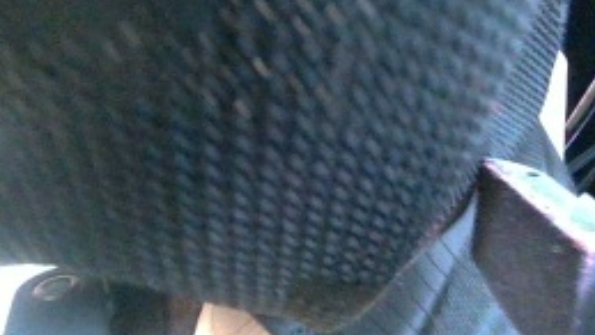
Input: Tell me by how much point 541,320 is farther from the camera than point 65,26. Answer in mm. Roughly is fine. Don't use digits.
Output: Thirty-one millimetres.
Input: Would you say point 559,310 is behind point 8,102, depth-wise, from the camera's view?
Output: Yes.
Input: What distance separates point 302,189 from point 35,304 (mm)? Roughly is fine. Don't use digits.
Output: Thirty-nine millimetres.
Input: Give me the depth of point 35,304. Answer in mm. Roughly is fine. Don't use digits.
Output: Sixty-six millimetres.
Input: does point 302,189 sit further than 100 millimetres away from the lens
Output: No.
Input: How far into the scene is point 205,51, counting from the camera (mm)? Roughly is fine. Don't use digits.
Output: Fifty millimetres.
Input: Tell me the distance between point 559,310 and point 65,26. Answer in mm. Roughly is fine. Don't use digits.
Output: Seventy-seven millimetres.
